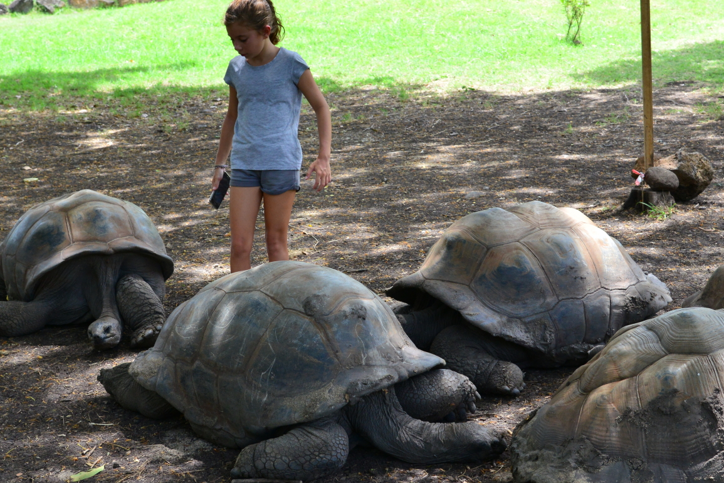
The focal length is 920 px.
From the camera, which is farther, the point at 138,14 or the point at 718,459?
the point at 138,14

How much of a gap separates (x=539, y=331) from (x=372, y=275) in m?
1.86

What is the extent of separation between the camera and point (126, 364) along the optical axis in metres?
4.61

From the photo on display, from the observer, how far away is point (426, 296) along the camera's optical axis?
15.9ft

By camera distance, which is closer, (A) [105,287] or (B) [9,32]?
(A) [105,287]

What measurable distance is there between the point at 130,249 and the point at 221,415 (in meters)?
1.93

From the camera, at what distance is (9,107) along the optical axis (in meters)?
13.3

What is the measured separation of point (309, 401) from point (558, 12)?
743 inches

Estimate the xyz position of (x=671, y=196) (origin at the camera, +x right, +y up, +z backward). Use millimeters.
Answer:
(2589, 375, -7655)

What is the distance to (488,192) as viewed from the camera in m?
8.37

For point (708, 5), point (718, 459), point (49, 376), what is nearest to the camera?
point (718, 459)

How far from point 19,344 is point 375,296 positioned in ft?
8.25

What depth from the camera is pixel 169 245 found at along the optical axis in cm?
721

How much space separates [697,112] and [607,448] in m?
9.57

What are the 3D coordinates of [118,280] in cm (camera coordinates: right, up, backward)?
(-150, -25, -566)

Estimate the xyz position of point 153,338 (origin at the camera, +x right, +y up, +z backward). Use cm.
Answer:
(-118, -55, -521)

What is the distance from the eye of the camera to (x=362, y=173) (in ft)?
30.8

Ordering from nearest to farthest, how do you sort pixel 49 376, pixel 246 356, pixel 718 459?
1. pixel 718 459
2. pixel 246 356
3. pixel 49 376

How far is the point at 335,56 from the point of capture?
17545 mm

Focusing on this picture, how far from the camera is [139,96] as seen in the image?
1418 centimetres

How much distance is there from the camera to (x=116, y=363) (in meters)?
5.10

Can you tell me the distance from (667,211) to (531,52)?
10.2m
